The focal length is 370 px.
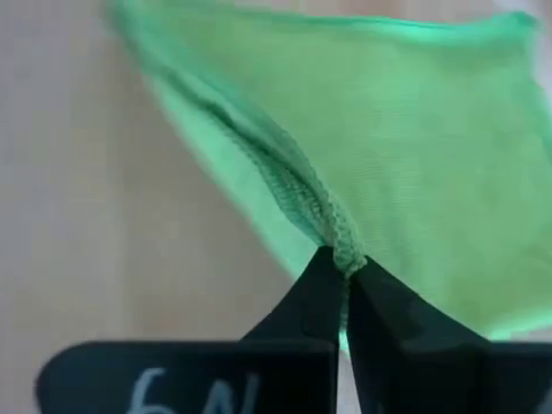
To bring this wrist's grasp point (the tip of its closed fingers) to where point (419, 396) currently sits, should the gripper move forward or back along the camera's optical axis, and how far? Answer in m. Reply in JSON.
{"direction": "back", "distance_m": 0.053}

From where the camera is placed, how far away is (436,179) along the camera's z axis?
0.213m

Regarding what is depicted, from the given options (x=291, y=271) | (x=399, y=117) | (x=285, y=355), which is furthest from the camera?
(x=399, y=117)

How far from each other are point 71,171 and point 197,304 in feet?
0.257

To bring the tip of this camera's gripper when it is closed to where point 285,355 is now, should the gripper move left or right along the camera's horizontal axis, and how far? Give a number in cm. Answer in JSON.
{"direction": "left", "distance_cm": 1.9}

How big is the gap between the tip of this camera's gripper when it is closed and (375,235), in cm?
9.1

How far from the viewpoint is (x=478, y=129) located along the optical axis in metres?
0.231

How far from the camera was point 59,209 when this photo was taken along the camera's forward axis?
0.163 metres

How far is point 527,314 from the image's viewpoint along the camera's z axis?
0.656 feet

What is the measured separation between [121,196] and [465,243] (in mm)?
182

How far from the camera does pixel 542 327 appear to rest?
0.669 feet

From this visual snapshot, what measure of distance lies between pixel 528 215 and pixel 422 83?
0.354ft

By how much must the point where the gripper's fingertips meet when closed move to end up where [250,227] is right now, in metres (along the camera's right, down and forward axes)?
(-0.032, -0.008, 0.074)

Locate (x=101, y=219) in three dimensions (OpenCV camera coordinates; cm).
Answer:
(-7.4, 0.5, 16.6)

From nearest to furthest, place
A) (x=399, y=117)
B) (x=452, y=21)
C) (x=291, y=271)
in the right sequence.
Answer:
(x=291, y=271) → (x=399, y=117) → (x=452, y=21)

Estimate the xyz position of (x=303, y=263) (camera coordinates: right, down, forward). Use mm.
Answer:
(13, 27, 179)

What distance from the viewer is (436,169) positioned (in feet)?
0.705

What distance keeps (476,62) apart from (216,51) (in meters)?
0.176

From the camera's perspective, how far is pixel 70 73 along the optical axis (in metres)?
0.178

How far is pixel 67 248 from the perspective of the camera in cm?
15.9

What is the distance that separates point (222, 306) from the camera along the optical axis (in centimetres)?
16.9

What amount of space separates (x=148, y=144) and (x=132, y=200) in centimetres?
2.8

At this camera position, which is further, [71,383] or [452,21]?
[452,21]

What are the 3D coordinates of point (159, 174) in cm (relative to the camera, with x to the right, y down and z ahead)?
(-5.3, -1.5, 17.7)

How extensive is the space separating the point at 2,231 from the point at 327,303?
0.144 m

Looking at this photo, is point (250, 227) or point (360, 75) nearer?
point (250, 227)

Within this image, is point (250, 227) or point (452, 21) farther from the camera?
point (452, 21)
